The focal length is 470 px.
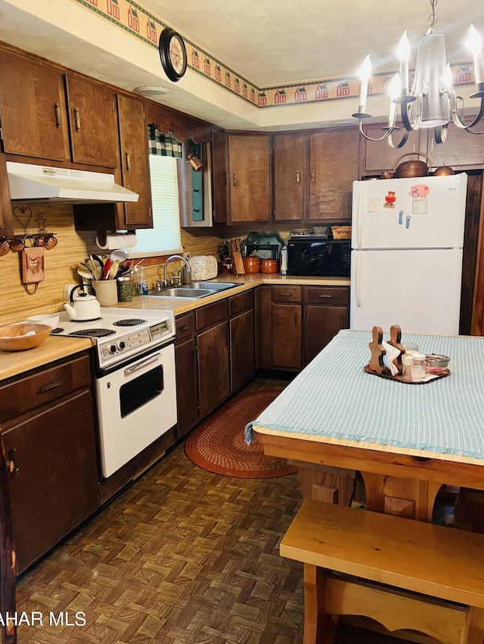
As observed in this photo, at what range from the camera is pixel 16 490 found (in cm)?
183

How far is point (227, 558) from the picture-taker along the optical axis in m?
2.04

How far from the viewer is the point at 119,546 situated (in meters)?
2.13

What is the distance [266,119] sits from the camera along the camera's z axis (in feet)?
13.4

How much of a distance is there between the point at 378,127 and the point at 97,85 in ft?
7.89

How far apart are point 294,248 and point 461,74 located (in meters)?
1.83

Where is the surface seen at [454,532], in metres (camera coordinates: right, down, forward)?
(0.66, 0.65, 1.47)

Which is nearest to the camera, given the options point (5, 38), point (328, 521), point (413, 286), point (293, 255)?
point (328, 521)

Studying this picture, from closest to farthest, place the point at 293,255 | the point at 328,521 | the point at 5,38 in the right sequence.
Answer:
1. the point at 328,521
2. the point at 5,38
3. the point at 293,255

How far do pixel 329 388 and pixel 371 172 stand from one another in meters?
2.92

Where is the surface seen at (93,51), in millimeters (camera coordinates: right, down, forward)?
(-708, -1293, 2238)

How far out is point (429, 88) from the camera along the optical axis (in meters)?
1.75

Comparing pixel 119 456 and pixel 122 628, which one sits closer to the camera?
pixel 122 628

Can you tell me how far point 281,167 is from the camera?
4343 mm

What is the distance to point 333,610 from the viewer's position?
154cm

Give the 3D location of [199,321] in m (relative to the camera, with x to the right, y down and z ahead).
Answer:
(-0.29, 0.00, 3.20)

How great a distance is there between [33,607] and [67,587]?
0.45 ft

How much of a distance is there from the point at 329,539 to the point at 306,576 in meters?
0.14

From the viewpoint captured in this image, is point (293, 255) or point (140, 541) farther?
point (293, 255)

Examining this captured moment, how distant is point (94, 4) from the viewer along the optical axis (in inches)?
85.1

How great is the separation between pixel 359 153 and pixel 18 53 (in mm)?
2800

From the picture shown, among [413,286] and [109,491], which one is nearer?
[109,491]

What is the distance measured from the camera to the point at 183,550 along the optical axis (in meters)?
2.09
